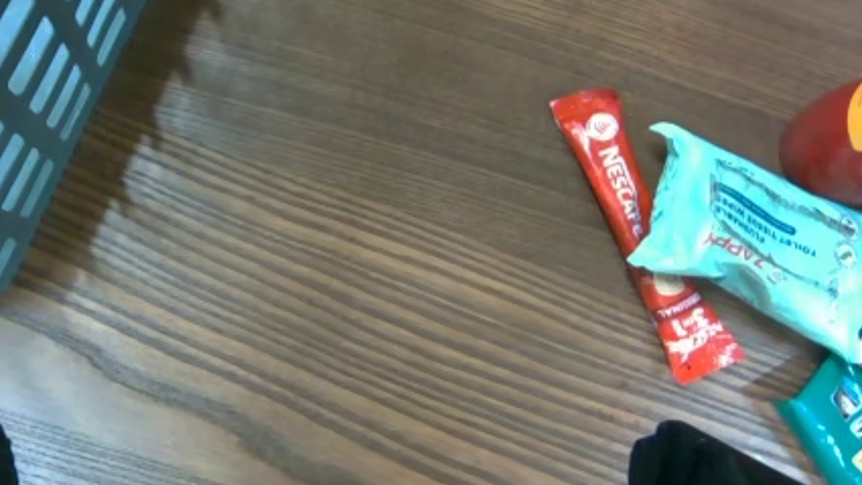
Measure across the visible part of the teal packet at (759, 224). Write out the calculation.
Physical span ~ 6.0 cm
Edge pixels: (732, 290), (780, 178)
Apparent span = sqrt((780 - 732)**2 + (290 - 178)**2) = 122 px
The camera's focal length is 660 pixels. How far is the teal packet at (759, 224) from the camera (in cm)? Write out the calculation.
Distance from the camera = focal length * physical span / apparent span = 660 * 6.0 / 122 = 32.5 cm
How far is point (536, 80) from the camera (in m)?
0.345
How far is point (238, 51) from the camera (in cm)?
33.8
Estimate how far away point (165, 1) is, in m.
0.340
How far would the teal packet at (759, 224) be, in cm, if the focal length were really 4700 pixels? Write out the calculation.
Distance from the camera = focal length * physical span / apparent span = 4700 * 6.0 / 122 = 231.1 cm
